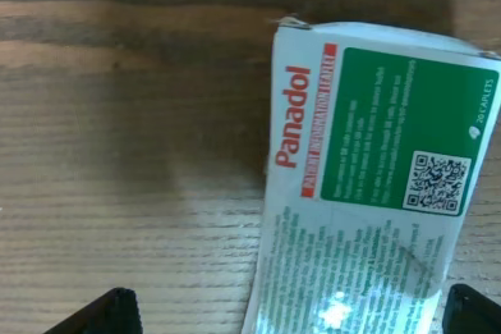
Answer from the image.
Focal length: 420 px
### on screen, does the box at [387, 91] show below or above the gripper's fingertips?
above

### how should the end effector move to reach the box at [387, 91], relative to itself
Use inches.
right 1 in, up 2 in and forward 1 in

